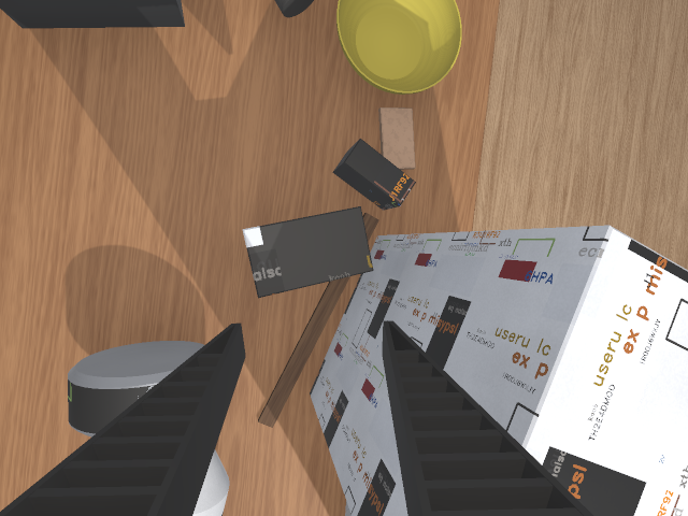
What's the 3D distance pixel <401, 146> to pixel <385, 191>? About 2.4 inches
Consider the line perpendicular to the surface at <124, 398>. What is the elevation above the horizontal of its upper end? About 89°
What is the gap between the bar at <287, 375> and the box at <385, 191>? About 0.4 inches
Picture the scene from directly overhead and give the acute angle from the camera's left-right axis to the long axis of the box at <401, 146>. About 86°
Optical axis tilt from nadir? About 13°
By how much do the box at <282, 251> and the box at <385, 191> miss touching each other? About 1.3 inches
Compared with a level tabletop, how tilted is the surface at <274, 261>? About 0°
